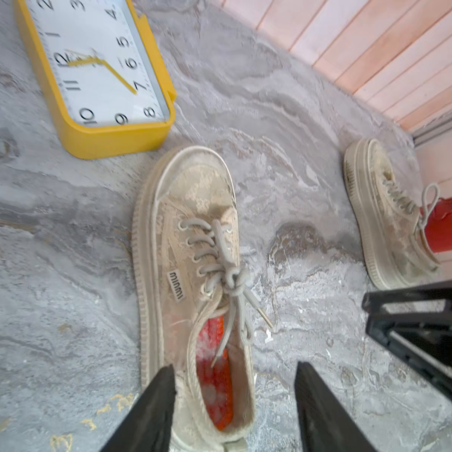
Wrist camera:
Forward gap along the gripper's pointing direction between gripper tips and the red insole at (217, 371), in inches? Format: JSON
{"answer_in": 3}
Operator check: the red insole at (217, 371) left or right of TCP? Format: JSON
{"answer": "left"}
